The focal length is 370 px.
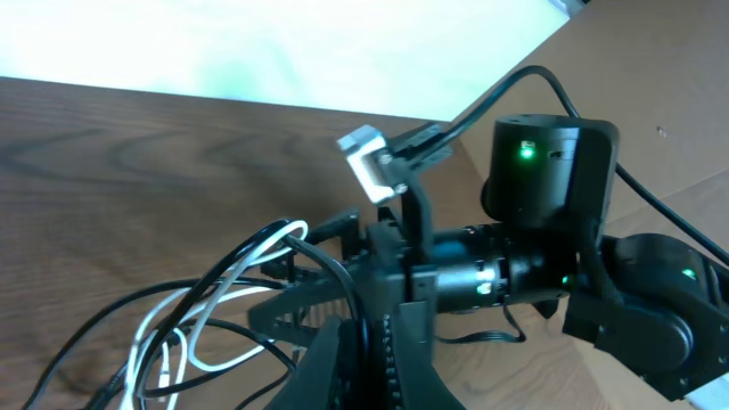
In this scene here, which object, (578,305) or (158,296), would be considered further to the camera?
(158,296)

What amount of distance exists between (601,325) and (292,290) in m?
0.168

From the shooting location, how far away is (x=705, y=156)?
2.183ft

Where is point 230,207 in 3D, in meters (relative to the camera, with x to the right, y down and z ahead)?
(-0.179, 0.003, 0.485)

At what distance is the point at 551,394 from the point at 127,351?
722mm

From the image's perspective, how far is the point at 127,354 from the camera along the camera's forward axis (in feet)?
1.127

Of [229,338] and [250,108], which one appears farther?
[250,108]

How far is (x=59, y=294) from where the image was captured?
335mm

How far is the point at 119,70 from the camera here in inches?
17.54

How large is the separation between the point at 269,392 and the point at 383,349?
38.4 centimetres

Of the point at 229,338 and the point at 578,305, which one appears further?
the point at 229,338

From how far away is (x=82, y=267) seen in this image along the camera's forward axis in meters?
0.356

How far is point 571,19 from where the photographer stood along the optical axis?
782 millimetres

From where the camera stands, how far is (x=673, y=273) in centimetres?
19.4

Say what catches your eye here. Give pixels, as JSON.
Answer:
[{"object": "white cable", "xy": [209, 306]}]

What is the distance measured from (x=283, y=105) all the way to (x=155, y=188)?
0.910 feet

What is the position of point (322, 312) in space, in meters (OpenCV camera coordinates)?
(-0.024, 0.058, 0.199)

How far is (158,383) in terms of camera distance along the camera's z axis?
32.3cm
